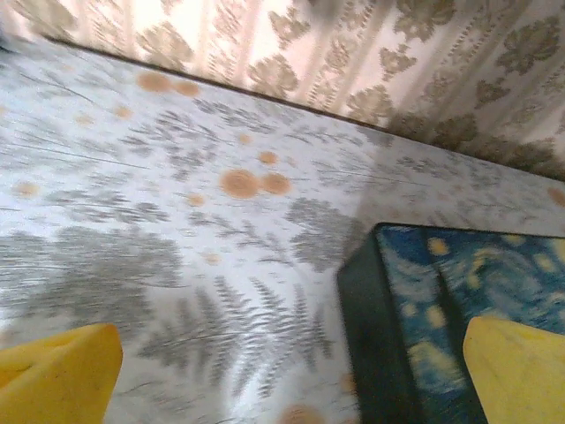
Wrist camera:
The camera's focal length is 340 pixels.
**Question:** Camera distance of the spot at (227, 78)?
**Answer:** About 47 cm from the camera.

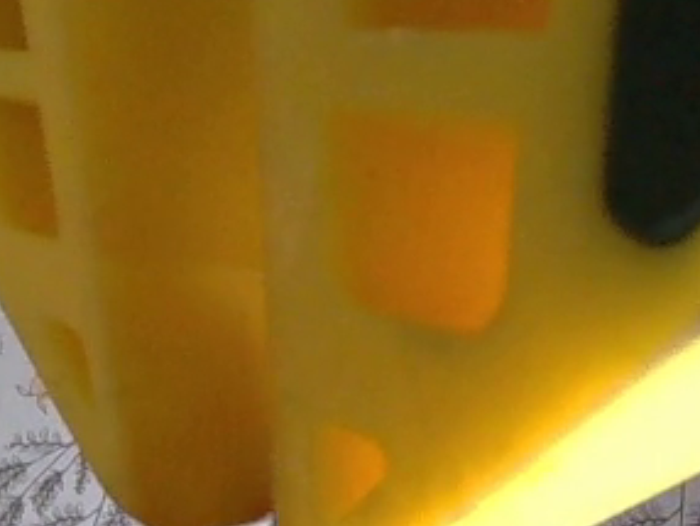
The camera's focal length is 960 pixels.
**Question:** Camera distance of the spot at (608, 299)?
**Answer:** About 4 cm from the camera.

